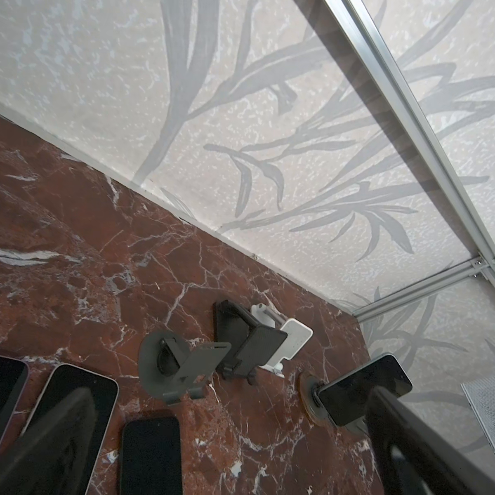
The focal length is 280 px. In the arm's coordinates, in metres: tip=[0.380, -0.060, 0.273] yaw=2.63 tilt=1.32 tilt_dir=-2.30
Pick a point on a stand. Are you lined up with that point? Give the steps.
Stand: pixel (180, 373)
Going straight down, the gripper lands at: (24, 487)
Gap right in the image ≈ 0.101 m
Gap up in the image ≈ 0.096 m
Image right, in the arm's axes = (cos(yaw), sin(yaw)) = (cos(2.63), sin(2.63)) = (-0.872, 0.490)
Image up, in the arm's axes = (-sin(yaw), cos(yaw)) = (-0.490, -0.872)
Move = gap right × image right + gap up × image up = 0.101 × (-0.872, 0.490) + 0.096 × (-0.490, -0.872) = (-0.135, -0.034) m
Target = tip + move = (0.380, -0.060) + (-0.135, -0.034) = (0.245, -0.094) m
Length of the move = √((-0.135)² + (-0.034)²) = 0.139 m
Lined up (within 0.02 m)? 0.139 ≥ 0.02, so no
